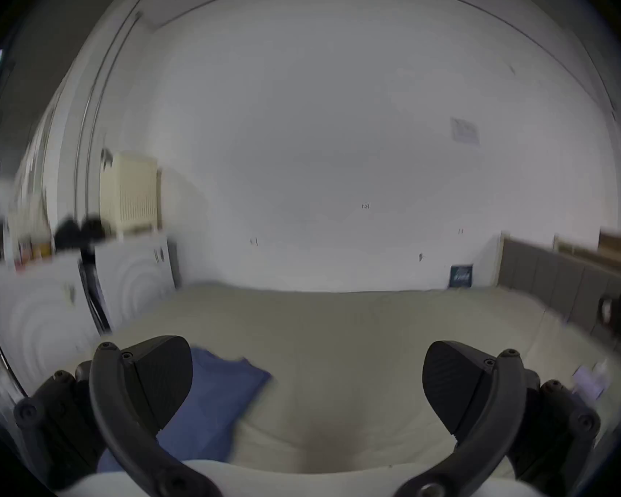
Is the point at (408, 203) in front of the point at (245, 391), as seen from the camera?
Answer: no
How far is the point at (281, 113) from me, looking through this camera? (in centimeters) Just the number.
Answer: 103
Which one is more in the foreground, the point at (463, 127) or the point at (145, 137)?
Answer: point at (463, 127)
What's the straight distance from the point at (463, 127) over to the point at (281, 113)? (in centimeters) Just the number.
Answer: 113
